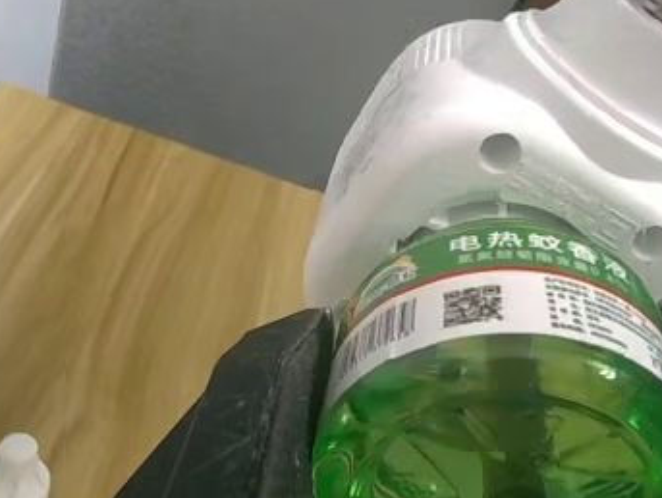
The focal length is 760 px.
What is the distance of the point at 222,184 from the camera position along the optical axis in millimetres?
523

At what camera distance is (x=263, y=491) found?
64mm

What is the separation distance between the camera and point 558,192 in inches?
3.83

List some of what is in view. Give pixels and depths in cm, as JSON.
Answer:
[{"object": "green bottle", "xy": [510, 429], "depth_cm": 7.6}]

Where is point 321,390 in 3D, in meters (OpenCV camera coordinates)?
(-0.001, 0.016, 0.088)

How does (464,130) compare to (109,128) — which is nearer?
(464,130)

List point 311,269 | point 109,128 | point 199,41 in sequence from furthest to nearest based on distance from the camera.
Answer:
point 199,41 → point 109,128 → point 311,269

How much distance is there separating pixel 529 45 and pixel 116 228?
1.250 feet

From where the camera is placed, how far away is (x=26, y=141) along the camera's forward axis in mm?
483

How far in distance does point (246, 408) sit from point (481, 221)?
39 mm

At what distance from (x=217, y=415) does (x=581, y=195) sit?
0.06 m

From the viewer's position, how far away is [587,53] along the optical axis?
9.9cm

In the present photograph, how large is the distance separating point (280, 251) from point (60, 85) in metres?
0.36

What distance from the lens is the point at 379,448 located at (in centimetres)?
8.0

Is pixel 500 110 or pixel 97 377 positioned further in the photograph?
pixel 97 377

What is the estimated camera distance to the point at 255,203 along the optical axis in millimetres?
518

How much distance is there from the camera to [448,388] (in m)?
0.07

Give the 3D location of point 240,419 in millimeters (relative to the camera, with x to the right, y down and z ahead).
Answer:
(-8, 16, 71)
